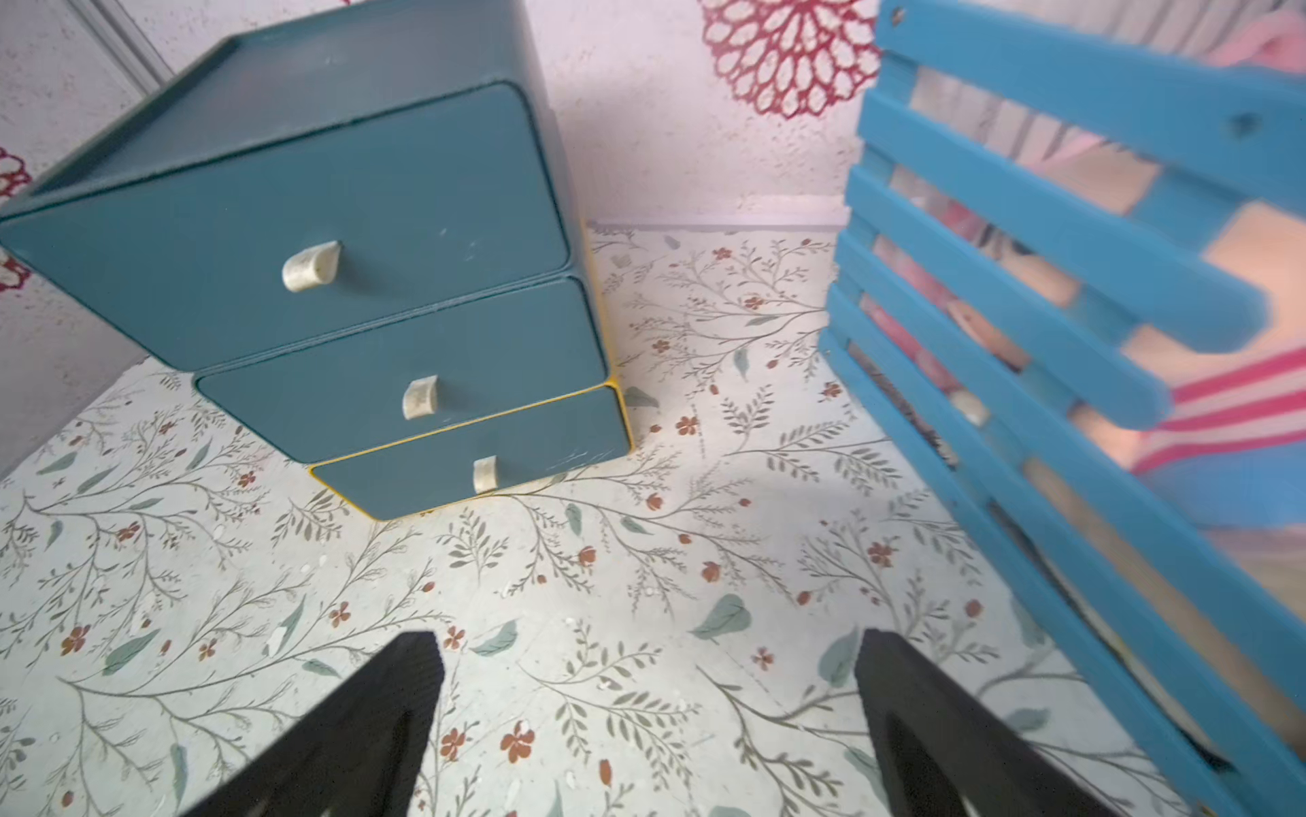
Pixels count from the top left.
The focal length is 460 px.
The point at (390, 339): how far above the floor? about 144 mm
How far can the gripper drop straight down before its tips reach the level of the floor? about 169 mm
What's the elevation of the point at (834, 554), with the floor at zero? about 0 mm
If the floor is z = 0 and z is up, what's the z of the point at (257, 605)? about 0 mm
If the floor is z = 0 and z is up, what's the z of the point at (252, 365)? about 151 mm
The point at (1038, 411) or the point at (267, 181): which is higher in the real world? the point at (267, 181)
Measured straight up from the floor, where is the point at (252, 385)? about 141 mm
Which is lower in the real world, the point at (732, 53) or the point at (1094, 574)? the point at (1094, 574)
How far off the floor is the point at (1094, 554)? about 59 mm
